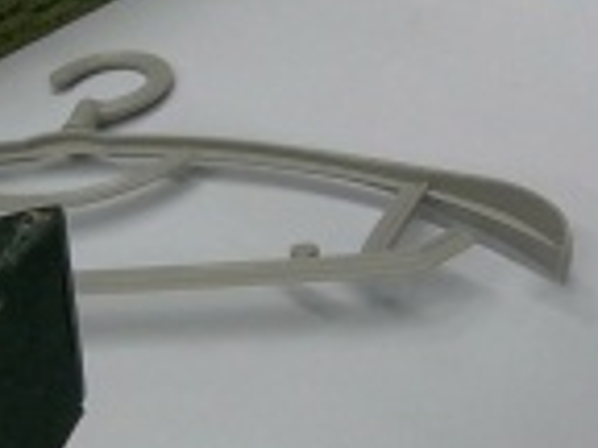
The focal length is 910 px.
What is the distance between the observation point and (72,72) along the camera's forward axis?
0.468 meters

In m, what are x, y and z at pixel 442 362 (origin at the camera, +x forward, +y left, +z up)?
(0.297, -0.048, -0.046)

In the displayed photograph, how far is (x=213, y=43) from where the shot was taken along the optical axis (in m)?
0.479

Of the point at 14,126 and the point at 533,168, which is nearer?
the point at 533,168

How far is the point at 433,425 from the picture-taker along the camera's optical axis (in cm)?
28.0

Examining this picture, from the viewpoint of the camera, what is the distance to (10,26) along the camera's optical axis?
493 millimetres

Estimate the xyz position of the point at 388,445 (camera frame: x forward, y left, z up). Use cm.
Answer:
(27.7, -2.8, -6.8)

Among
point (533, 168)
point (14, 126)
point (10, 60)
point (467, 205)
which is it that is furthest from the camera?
point (10, 60)

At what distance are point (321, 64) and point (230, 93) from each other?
0.156ft

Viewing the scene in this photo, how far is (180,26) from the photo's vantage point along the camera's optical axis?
49.7 centimetres

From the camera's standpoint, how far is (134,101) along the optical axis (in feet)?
1.429

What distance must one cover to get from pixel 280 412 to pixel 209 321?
5.1 centimetres

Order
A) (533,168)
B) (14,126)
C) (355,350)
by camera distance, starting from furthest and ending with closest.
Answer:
(14,126) > (533,168) > (355,350)

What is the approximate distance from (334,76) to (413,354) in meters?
0.178

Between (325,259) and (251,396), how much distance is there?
5.3cm

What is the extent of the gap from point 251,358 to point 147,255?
7.3 cm

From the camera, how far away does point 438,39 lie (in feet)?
1.473

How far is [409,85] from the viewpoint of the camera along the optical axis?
42.1 centimetres

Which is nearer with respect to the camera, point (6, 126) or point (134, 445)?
point (134, 445)

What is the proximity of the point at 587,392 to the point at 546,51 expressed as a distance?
203 millimetres

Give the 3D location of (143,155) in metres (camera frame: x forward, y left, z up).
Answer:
(0.405, 0.067, 0.030)

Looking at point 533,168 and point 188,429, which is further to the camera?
point 533,168

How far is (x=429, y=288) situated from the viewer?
0.323m
